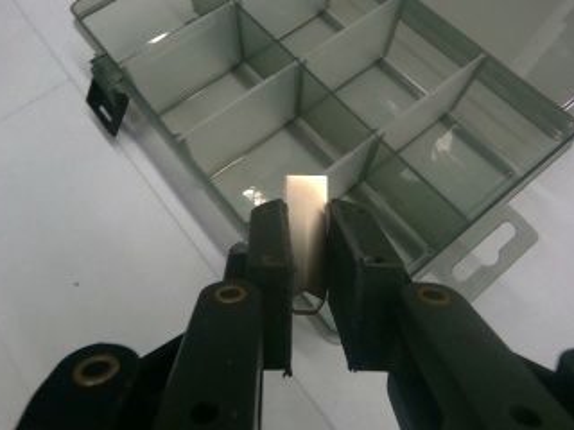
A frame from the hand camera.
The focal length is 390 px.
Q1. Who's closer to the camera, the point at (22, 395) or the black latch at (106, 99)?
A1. point at (22, 395)

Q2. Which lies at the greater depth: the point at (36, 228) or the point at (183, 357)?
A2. point at (36, 228)

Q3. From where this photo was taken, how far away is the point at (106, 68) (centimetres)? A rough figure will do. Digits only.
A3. 18

